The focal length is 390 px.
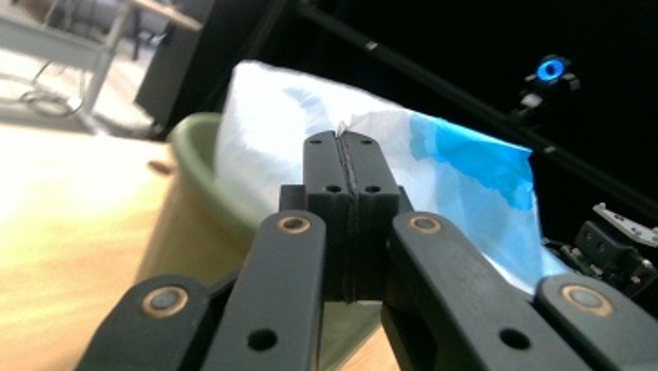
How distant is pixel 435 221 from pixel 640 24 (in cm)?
139.4

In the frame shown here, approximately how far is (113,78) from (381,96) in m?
2.189

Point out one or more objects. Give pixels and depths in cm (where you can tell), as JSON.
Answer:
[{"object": "bag", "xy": [463, 169]}, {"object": "bin", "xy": [193, 172], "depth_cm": 21.4}]

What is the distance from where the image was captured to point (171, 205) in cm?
24.6

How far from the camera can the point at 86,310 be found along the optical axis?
331 mm

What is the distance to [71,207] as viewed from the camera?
1.422ft

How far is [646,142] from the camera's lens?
1109 millimetres

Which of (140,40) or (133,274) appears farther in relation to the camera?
(140,40)

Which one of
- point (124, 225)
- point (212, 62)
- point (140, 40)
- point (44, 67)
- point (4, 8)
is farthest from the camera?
point (140, 40)

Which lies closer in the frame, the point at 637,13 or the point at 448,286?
the point at 448,286

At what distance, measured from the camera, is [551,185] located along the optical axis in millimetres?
1212

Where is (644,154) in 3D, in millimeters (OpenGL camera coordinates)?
(869, 86, -1111)

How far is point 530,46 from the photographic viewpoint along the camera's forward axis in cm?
124.1

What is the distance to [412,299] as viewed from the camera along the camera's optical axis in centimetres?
7.7

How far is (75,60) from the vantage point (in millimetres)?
1824

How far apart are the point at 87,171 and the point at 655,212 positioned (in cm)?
131.1

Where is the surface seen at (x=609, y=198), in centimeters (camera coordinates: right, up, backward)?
(78.7, -3.5, -112.9)

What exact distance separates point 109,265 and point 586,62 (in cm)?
132.6
